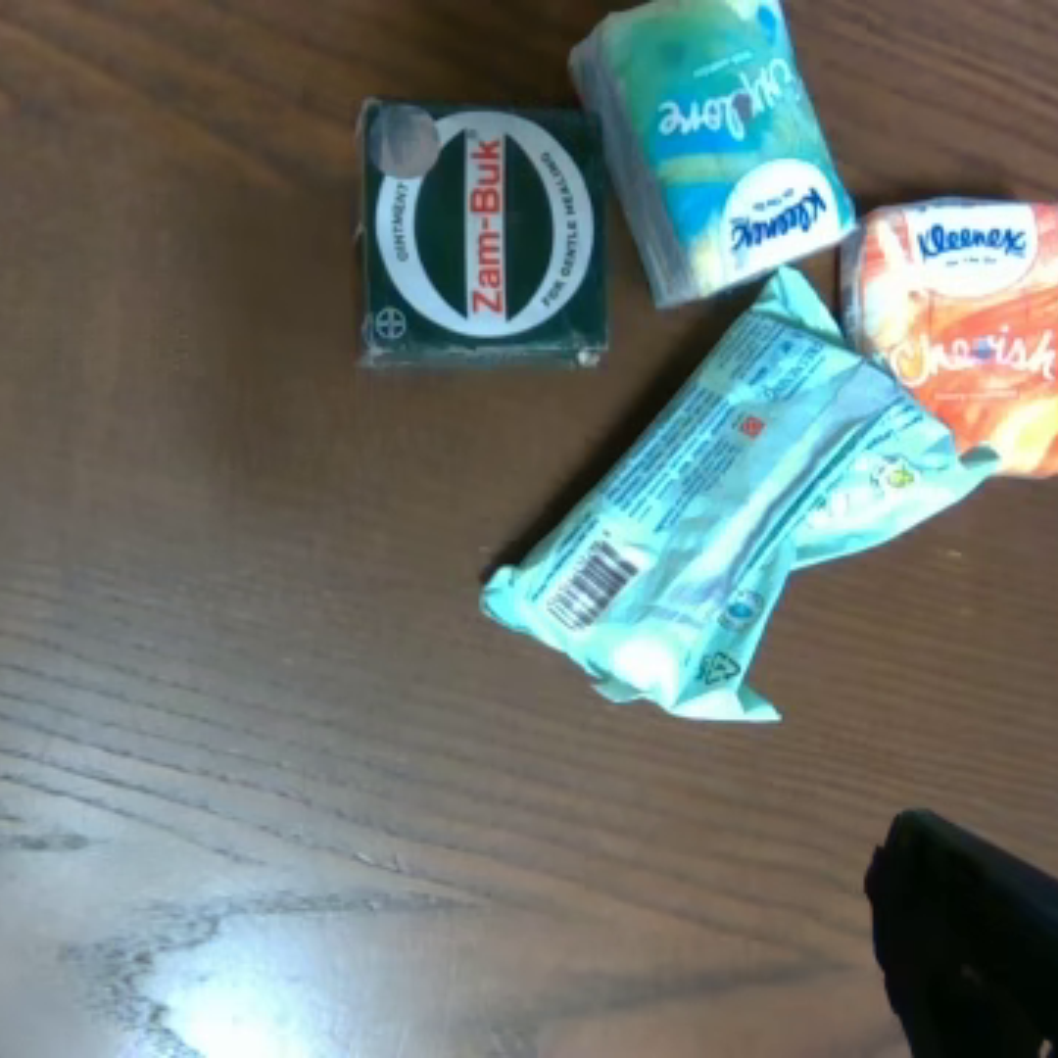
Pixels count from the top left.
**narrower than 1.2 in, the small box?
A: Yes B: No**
B: No

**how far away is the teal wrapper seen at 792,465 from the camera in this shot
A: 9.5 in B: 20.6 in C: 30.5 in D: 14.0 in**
A: 9.5 in

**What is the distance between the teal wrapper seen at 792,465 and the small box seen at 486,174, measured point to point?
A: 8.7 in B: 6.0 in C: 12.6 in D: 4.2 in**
D: 4.2 in

